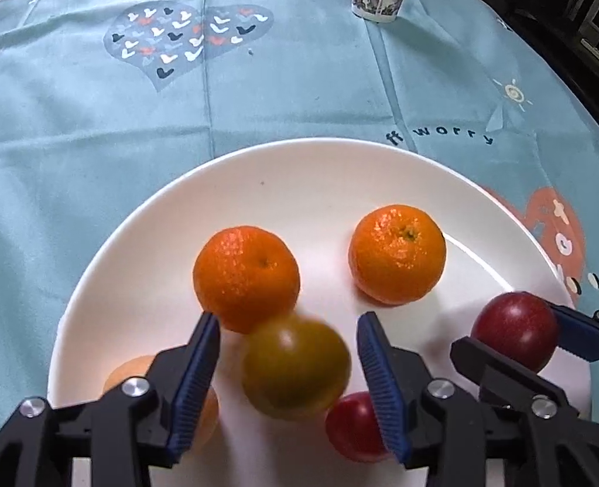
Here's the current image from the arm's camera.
Question: What is the depth value of the spot at pixel <81, 435>? (in millimeters)
Answer: 62 mm

Question: How much distance separates the camera from the spot at pixel <571, 209>? (in millimeters)
Answer: 231 mm

Question: What is the true 3D distance from the spot at pixel <429, 426> to the spot at pixel <225, 108>? (in millimeters)
Answer: 227 mm

Question: Given the spot at pixel <225, 108> and the spot at pixel <429, 426>, return the one closer to the camera.
Answer: The spot at pixel <429, 426>

Question: Depth reading at the spot at pixel <421, 204>? (in millimeters)
Answer: 189 mm

Question: How far does the spot at pixel <412, 176> lie from the point of view of this shot? (in millimeters)
Answer: 186 mm

